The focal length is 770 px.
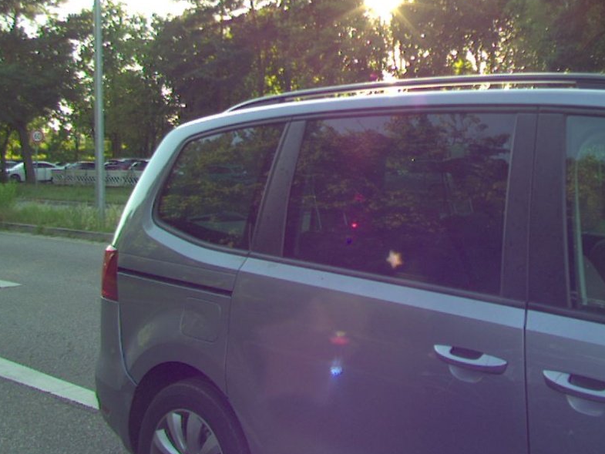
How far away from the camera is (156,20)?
56786 mm

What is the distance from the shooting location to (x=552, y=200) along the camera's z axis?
6.54 feet

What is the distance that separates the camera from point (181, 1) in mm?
56627

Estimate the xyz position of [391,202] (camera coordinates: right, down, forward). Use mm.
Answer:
(282, -76, 2417)

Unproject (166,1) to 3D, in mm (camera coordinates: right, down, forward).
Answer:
(-10040, -16333, 56781)

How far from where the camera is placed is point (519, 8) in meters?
40.8

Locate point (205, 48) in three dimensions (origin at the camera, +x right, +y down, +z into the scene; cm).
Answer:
(-686, -1236, 5438)

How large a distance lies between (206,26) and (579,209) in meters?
53.6

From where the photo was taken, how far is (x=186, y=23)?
56425mm

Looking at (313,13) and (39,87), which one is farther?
(313,13)

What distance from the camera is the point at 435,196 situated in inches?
85.7

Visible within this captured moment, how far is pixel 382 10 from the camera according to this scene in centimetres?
4536

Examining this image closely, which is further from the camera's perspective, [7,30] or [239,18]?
[239,18]

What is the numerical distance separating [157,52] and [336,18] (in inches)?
766

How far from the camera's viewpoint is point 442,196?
2.16 metres

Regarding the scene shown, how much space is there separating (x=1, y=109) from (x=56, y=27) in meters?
5.95

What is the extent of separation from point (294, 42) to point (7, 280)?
38808 millimetres

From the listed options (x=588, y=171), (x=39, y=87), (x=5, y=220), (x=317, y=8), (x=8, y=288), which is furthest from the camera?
(x=317, y=8)

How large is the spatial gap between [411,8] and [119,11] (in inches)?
1277

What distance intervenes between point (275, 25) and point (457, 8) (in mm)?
11567

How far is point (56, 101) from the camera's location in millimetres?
40977

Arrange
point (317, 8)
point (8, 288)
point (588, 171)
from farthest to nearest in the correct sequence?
1. point (317, 8)
2. point (8, 288)
3. point (588, 171)

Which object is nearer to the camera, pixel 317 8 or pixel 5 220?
pixel 5 220
